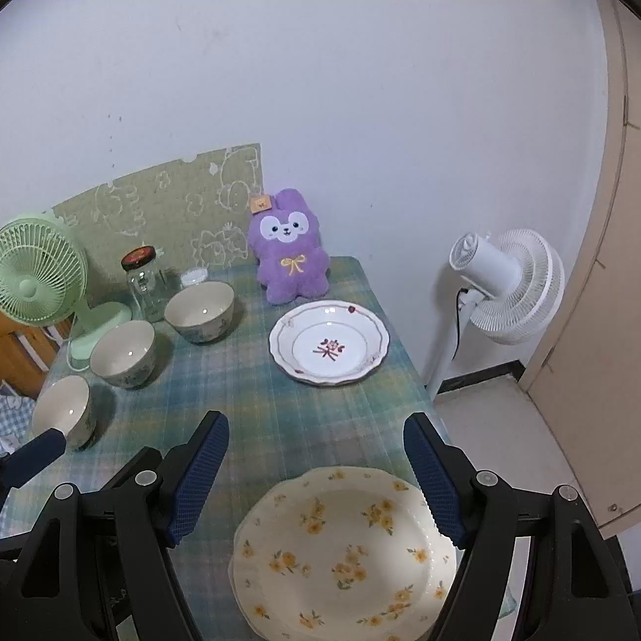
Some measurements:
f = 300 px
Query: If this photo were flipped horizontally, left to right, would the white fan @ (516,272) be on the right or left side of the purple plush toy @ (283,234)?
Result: Left
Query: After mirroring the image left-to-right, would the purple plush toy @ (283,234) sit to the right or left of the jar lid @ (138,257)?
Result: Left
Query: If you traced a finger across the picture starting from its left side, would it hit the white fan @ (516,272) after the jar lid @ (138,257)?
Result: Yes
